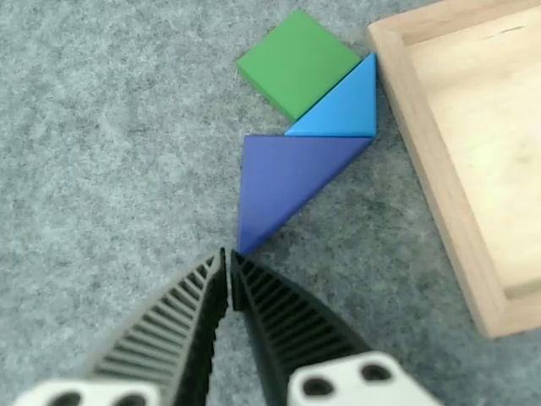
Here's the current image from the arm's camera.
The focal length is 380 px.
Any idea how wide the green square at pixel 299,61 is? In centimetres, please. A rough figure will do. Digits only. 4
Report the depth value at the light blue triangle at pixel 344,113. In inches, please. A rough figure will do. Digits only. 6
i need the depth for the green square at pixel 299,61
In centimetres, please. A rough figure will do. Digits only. 15
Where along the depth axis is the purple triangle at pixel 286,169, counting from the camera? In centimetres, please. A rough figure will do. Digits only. 14
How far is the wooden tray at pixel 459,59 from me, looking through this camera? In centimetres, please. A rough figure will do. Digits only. 15
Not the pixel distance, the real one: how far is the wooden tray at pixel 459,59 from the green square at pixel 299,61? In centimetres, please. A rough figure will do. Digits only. 6
